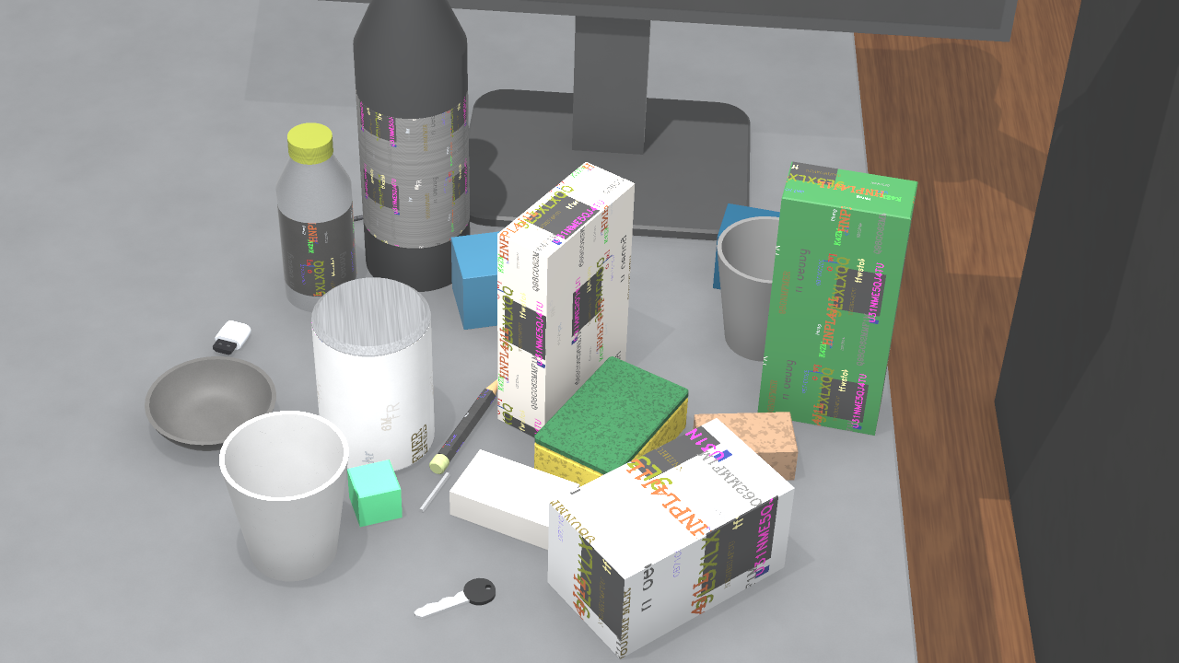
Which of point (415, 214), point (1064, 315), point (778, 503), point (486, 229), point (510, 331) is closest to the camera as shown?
point (778, 503)

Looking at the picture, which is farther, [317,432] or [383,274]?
[383,274]

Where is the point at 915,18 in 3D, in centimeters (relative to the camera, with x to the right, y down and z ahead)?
(23.4, -22.4, 144.6)

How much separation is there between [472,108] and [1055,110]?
1.510 meters

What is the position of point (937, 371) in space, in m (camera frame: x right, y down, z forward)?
(0.427, 0.049, 2.471)

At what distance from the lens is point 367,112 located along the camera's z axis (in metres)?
1.350

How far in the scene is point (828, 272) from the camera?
125.8cm

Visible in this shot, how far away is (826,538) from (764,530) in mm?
75

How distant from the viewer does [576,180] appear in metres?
1.278

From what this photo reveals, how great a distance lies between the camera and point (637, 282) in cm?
145.2

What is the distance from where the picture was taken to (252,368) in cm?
133.7

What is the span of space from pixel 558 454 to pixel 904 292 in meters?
1.381

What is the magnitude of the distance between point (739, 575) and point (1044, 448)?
3.285 ft

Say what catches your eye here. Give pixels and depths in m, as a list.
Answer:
- sponge (611, 423): 1.290 m
- box (507, 497): 1.254 m

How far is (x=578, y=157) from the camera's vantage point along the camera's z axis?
1.547m

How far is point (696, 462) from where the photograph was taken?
3.978ft

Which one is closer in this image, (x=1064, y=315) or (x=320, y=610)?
(x=320, y=610)

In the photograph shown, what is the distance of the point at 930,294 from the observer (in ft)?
8.475
